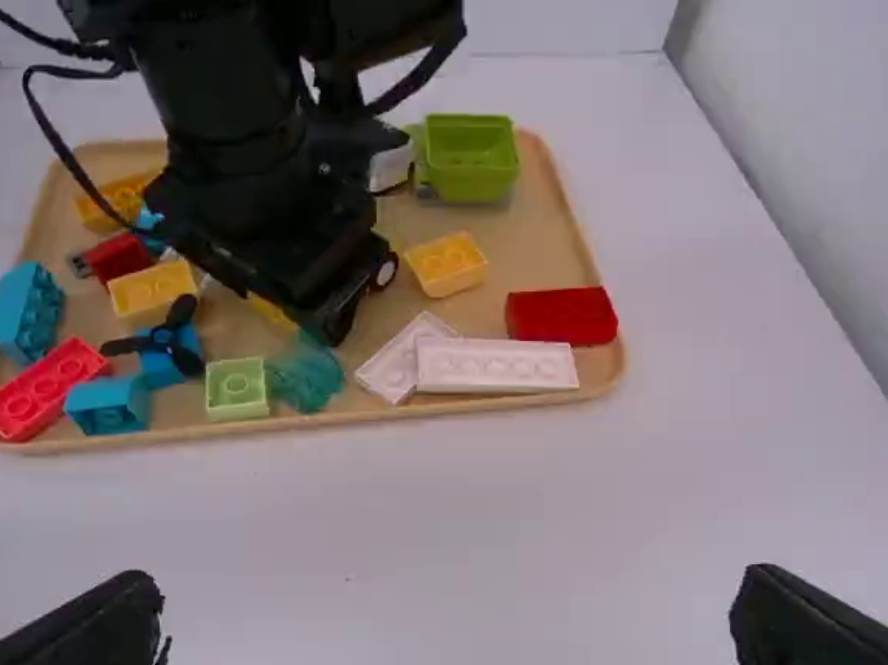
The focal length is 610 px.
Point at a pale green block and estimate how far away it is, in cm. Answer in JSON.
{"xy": [236, 389], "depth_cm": 33.9}
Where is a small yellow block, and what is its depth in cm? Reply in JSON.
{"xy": [447, 264], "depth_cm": 39.8}
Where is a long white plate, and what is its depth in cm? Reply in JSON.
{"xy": [498, 366], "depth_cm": 36.0}
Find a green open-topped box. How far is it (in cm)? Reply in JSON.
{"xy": [471, 160], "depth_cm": 46.2}
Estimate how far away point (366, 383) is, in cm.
35.4
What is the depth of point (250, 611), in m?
0.292
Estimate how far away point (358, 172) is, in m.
0.338
